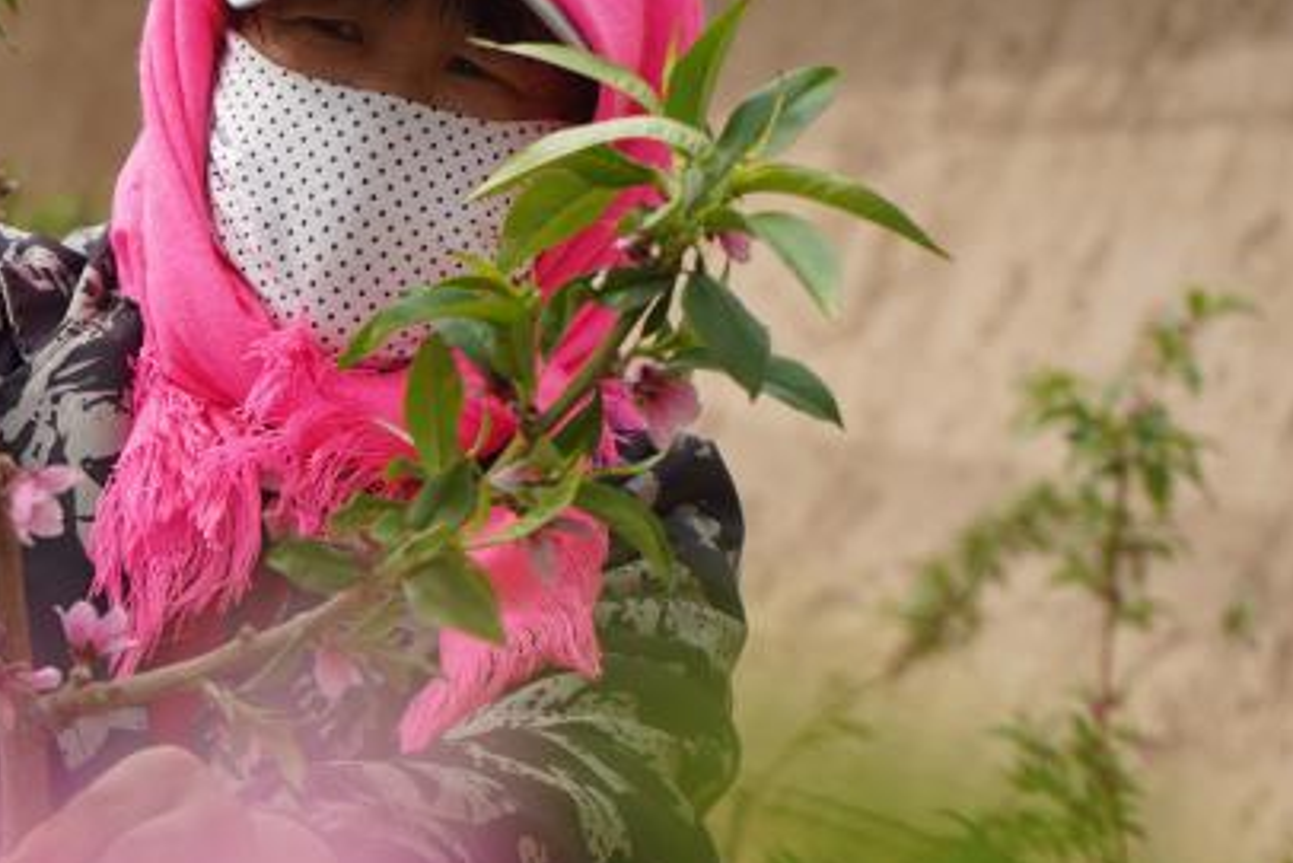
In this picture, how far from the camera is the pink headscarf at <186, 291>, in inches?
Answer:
80.4 in
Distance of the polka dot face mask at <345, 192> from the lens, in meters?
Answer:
1.998 m
